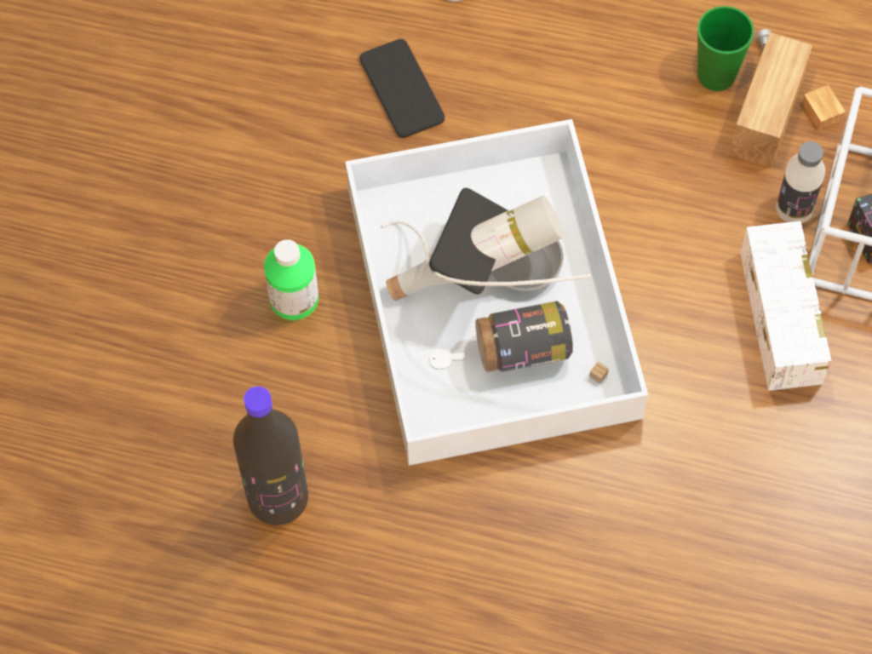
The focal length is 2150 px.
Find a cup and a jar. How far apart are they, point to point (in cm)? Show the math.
Cup: pixel (722, 46), depth ≈ 289.8 cm
Jar: pixel (524, 337), depth ≈ 266.7 cm
Offset in the image plane ≈ 47.9 cm
Depth offset = 289.8 - 266.7 = 23.1 cm
Total distance = √(offset in the image plane² + depth offset²) = √(47.9² + 23.1²) = 53.2 cm
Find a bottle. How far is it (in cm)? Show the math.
Location: (801, 184)
Edges: (783, 177), (820, 187)
Size in the image = √((820 - 783)² + (187 - 177)²) = 38 px
Real size ≈ 4.8 cm
Depth = focal length × real size / size in the image = 2150 × 4.8 / 38 = 271.6 cm
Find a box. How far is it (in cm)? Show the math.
Location: (785, 306)
Edges: (768, 225), (801, 386)
Size in the image = √((801 - 768)² + (386 - 225)²) = 164 px
Real size ≈ 20.9 cm
Depth = focal length × real size / size in the image = 2150 × 20.9 / 164 = 274.0 cm
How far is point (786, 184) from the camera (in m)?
2.751
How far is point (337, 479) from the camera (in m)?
2.667
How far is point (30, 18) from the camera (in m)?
2.965
